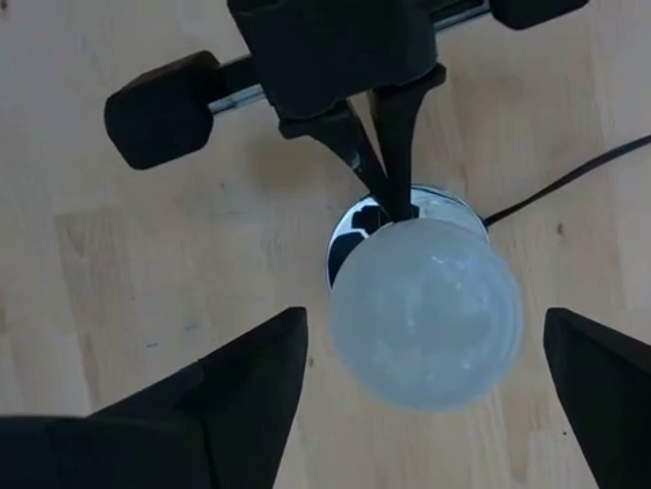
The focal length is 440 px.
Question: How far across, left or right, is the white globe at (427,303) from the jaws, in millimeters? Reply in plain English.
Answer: 3 millimetres right, roughly.

